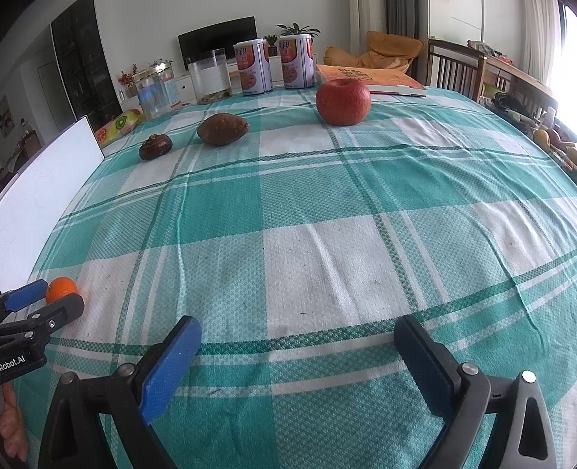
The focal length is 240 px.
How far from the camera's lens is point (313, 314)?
0.118m

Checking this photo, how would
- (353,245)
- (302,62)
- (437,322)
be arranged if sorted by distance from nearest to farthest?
1. (437,322)
2. (353,245)
3. (302,62)

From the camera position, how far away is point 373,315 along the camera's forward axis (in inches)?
4.47

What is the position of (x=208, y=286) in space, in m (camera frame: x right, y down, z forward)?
(-0.047, 0.030, 0.135)

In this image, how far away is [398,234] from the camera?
14.8 centimetres

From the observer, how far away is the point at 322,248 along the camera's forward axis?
0.146 metres

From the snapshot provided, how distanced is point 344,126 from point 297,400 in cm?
27.8

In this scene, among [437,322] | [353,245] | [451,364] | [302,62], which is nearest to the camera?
[451,364]

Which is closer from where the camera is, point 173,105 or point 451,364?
point 451,364

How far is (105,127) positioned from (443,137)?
0.648 meters

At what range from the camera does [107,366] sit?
0.329 feet

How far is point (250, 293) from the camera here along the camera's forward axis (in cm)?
13.0

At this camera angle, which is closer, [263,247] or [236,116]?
[263,247]

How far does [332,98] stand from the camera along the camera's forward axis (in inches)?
9.58

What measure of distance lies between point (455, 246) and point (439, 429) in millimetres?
116

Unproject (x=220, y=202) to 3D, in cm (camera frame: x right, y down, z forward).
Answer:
(-5.5, -2.7, 19.1)

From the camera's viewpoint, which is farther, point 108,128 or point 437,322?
point 108,128

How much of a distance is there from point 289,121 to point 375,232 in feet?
0.701

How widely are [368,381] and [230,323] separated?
0.075 m

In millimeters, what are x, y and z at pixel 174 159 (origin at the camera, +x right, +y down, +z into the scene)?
(-139, -93, 263)

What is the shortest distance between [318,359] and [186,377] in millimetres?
67

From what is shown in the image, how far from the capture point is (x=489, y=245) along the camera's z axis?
0.131 meters

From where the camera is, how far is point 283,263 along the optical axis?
0.465 feet
